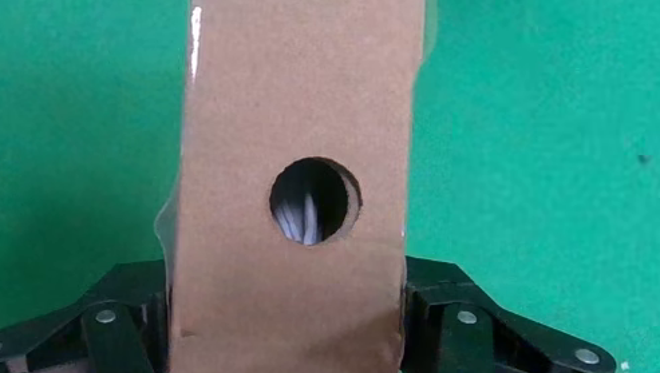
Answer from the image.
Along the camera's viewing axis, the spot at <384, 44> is 132 mm out.
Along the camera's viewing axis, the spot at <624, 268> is 365 mm out.
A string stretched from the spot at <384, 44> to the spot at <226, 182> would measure 46 mm.
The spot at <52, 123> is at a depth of 311 mm.
